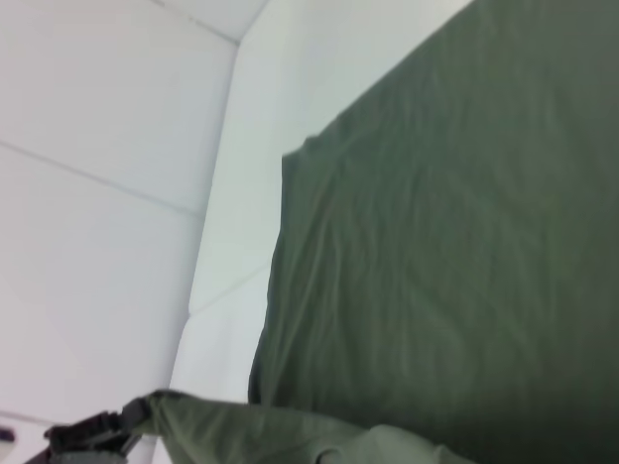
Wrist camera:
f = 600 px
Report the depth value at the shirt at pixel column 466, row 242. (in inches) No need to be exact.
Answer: 17
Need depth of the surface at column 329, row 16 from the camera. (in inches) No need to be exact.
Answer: 33
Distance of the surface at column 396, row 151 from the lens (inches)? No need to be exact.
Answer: 22
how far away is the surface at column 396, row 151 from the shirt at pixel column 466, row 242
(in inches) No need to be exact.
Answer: 6
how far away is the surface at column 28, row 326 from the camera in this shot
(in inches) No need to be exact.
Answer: 35
